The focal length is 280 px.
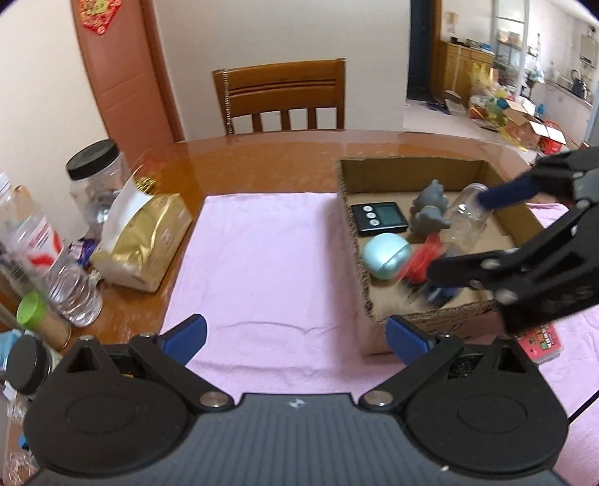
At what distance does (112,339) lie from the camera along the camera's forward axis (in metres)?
0.28

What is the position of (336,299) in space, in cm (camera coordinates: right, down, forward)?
(4.3, 5.1, 29.8)

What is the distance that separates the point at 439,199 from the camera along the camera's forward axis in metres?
0.31

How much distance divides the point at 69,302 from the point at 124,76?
1.73m

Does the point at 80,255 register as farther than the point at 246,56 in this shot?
No

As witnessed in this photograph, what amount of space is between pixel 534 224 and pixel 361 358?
0.28 meters

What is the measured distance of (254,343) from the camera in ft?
0.89

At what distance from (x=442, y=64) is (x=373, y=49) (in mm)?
2047

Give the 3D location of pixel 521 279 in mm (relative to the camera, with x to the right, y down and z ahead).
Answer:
(91, 11, 85)

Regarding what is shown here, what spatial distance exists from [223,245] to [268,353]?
16.6 centimetres

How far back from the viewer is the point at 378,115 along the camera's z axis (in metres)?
1.94

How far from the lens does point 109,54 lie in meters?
1.03

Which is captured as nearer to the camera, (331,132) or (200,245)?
(200,245)

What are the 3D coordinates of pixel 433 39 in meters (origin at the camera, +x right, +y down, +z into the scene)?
(1.847, -2.875, 2.598)

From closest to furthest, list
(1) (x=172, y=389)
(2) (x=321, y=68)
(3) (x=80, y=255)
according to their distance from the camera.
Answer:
1. (1) (x=172, y=389)
2. (3) (x=80, y=255)
3. (2) (x=321, y=68)

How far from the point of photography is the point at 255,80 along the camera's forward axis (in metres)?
0.70

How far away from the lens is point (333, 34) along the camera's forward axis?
1467mm

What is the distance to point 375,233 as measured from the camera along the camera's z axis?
33.6 centimetres

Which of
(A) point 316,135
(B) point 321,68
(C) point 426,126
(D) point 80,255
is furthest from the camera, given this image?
(C) point 426,126

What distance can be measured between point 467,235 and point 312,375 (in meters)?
0.25

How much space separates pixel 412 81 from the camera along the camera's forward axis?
10.480ft

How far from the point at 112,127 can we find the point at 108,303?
4.778 feet

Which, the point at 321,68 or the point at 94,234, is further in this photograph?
the point at 321,68
